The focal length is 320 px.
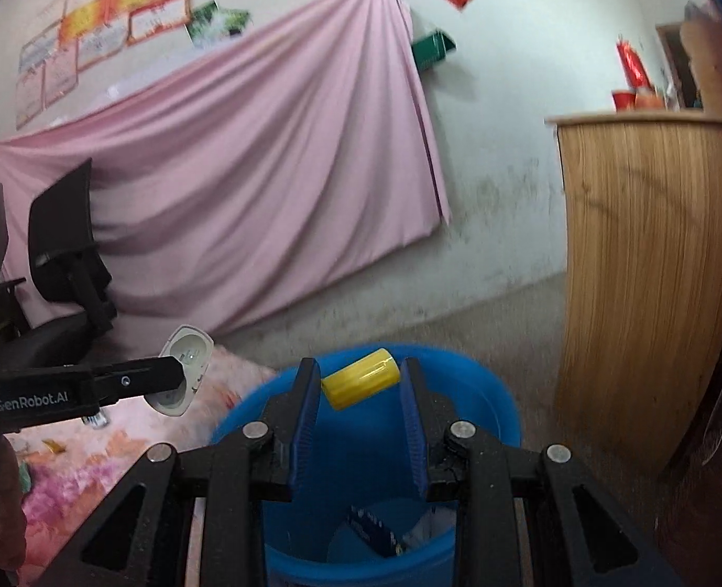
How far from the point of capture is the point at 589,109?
4.152 ft

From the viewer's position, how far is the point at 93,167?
29.72 inches

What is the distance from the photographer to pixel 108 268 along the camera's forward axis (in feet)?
2.879

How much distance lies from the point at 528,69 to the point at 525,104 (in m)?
0.210

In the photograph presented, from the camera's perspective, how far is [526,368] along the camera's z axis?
0.909 m

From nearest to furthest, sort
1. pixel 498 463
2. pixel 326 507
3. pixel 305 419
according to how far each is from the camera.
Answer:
pixel 498 463, pixel 305 419, pixel 326 507

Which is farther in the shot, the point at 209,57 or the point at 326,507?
the point at 209,57

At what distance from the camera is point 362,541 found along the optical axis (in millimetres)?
351

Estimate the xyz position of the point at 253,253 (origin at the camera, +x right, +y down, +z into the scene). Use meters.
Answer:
(-0.360, -0.132, 1.029)

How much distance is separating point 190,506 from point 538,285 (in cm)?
162.6

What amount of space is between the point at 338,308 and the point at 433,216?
496 mm

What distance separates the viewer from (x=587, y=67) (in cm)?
118.6

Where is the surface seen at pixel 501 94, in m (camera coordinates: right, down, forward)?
(0.627, -0.882, 1.129)

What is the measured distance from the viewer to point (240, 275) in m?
1.032

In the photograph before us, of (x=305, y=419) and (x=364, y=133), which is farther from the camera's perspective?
(x=364, y=133)

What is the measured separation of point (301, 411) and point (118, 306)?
1189mm

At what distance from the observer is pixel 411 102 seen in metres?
0.992

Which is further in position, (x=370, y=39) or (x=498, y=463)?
(x=370, y=39)

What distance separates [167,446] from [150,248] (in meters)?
1.111

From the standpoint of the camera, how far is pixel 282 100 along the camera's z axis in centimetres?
89.9

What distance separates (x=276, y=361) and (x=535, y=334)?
100.4 cm

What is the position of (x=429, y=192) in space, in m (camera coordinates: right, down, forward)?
(0.247, -0.364, 1.098)

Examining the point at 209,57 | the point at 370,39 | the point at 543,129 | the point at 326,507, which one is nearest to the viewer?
the point at 326,507
